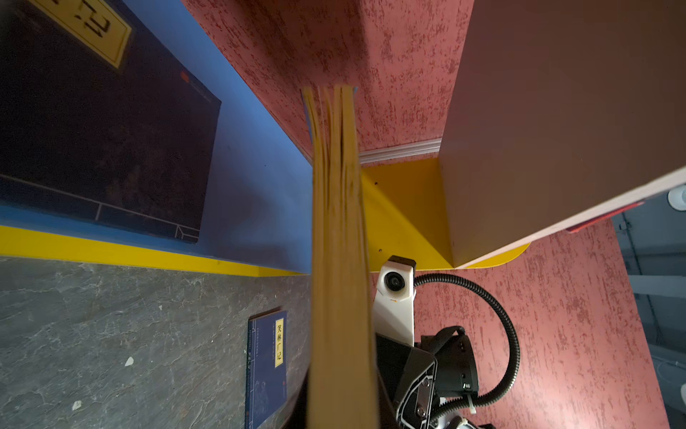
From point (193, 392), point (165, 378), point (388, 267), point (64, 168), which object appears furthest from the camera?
point (193, 392)

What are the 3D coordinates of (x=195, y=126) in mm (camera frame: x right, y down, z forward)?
(-121, -67, 201)

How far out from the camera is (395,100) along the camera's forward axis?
0.659 metres

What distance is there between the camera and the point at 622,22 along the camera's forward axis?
0.272ft

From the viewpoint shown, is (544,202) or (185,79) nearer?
(544,202)

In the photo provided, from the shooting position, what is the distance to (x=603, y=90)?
9.2cm

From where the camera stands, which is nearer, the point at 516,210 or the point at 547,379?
the point at 516,210

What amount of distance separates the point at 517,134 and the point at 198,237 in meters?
0.247

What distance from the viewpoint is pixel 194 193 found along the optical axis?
197 millimetres

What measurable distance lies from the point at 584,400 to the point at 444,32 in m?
0.965

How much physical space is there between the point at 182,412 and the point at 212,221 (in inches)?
11.53

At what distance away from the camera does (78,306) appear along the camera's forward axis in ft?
0.780

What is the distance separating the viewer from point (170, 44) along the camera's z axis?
0.604 feet

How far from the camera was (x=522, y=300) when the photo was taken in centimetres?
75.0

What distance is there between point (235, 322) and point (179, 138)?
1.179ft

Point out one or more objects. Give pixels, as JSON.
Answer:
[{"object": "ribbed black hose", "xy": [445, 279]}]

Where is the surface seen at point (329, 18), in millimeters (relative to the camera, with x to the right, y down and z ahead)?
(-20, -329, 437)

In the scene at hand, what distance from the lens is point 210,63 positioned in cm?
23.0
